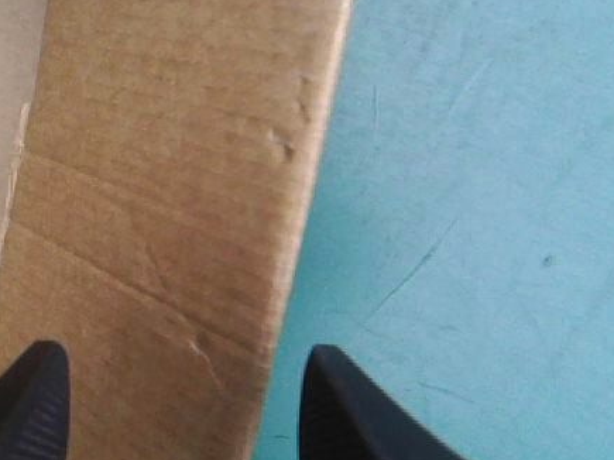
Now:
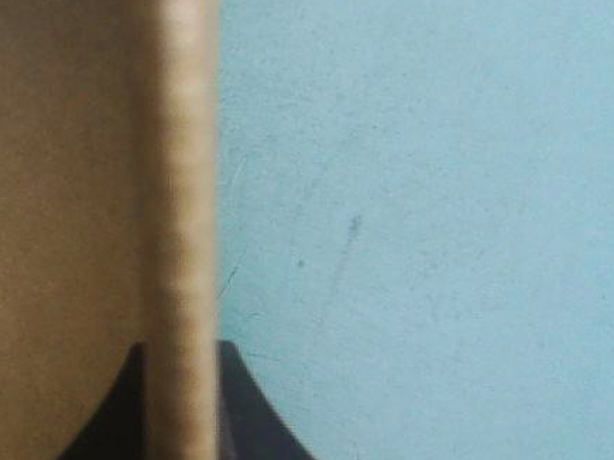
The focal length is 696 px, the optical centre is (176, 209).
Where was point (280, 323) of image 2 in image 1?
[488, 349]
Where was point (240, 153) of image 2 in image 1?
[485, 42]
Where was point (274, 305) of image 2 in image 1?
[485, 319]
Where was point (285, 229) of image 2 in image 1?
[536, 195]
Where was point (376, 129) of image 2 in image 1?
out of view
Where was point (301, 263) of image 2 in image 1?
[549, 258]
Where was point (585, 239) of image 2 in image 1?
out of view
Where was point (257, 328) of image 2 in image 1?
[449, 349]
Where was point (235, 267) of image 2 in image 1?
[431, 246]
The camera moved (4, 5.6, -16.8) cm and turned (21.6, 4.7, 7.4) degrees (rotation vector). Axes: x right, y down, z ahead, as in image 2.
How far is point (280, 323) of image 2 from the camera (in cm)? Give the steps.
In image 1: (488, 349)
Lens distortion: small
Without the rotation = (488, 349) rotated by (-21.6, -4.7, -7.4) degrees = (497, 602)
Shift in y = 602 − 323 = 279 px
Pixels from centre = 602 − 209 = 393 px
Depth = (focal length × move down − pixels from centre × move ahead) ÷ shift = (696 × 5.6 − 393 × (-16.8)) ÷ 279 = (3897.6 − (-6602.4)) ÷ 279 = 10500 ÷ 279 = 37.6 cm
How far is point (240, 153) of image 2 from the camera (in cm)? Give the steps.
In image 1: (485, 42)
Lens distortion: small
Without the rotation = (485, 42) rotated by (-21.6, -4.7, -7.4) degrees = (405, 276)
Shift in x = 405 − 240 = 165 px
Pixels from centre = 405 − 176 = 229 px
Depth = (focal length × move right − pixels from centre × move ahead) ÷ shift = (696 × 4 − 229 × (-16.8)) ÷ 165 = (2784 − (-3847.2)) ÷ 165 = 6631.2 ÷ 165 = 40.2 cm
